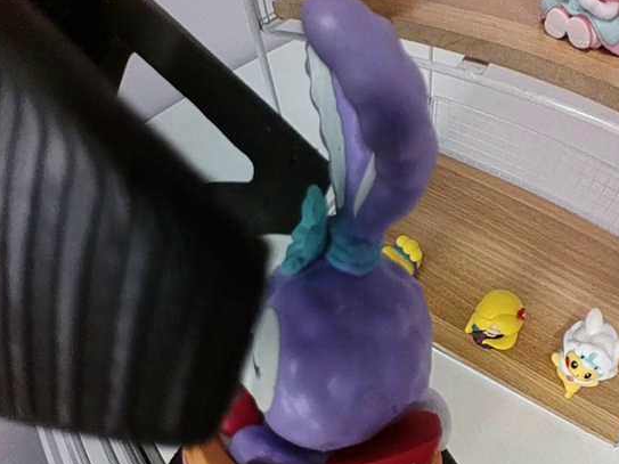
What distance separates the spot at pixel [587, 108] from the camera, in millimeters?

~97 millimeters

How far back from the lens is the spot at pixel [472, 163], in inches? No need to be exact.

~16 inches

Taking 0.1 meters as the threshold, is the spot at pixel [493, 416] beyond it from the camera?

yes

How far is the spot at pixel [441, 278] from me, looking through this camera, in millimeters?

~320 millimeters

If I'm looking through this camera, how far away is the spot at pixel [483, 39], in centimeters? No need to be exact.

~11 centimeters

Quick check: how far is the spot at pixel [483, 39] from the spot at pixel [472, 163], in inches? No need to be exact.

~12 inches

